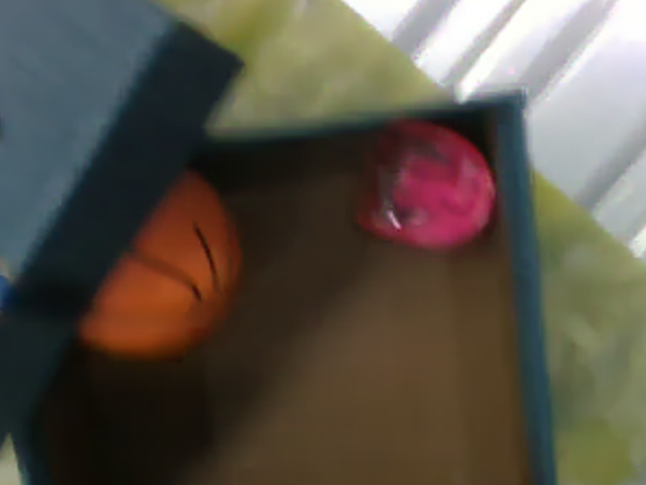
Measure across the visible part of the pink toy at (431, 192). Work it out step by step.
Real span ~ 3.9 cm
Endpoints: (419, 245), (448, 128)
Apparent span = sqrt((448 - 419)**2 + (245 - 128)**2) = 121 px
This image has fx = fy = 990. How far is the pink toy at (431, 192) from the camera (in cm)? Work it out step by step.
Depth = focal length * real span / apparent span = 990 * 3.9 / 121 = 31.9 cm
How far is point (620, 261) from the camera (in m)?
0.348
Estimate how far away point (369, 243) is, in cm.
34.2
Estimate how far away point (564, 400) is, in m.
0.357
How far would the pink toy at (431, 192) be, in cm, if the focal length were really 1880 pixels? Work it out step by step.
Depth = focal length * real span / apparent span = 1880 * 3.9 / 121 = 60.6 cm
